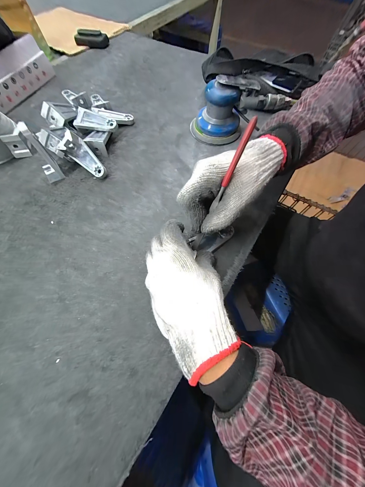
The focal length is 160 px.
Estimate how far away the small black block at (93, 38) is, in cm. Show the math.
Edges: (74, 38), (109, 41)
Real size ≈ 12.0 cm
Size in the image = √((109 − 74)² + (41 − 38)²) = 35 px
Depth = focal length × real size ÷ size in the image = 160 × 12.0 ÷ 35 = 54.9 cm
